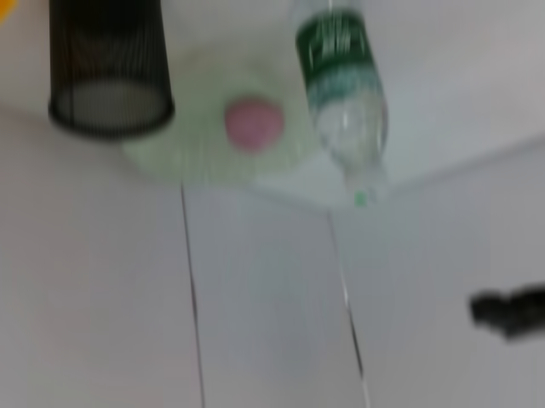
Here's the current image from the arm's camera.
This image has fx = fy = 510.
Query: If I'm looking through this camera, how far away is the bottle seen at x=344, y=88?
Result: 0.384 metres
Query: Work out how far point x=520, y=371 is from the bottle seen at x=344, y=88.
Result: 0.584 metres
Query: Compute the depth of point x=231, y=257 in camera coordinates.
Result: 0.700 metres
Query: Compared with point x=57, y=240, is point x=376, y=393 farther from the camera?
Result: yes
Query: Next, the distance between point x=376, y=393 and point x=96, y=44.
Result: 0.740 metres
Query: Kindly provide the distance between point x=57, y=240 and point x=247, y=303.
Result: 0.281 metres
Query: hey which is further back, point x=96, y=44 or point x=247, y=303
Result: point x=247, y=303
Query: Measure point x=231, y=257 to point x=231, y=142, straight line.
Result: 0.170 metres
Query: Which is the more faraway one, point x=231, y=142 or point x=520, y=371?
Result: point x=520, y=371
